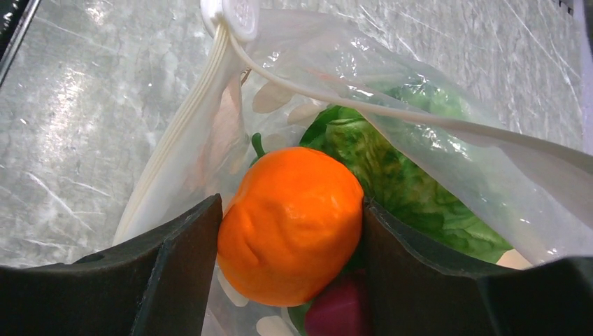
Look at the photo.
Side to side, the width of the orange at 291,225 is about 5.6 cm.
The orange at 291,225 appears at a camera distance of 11.9 cm.
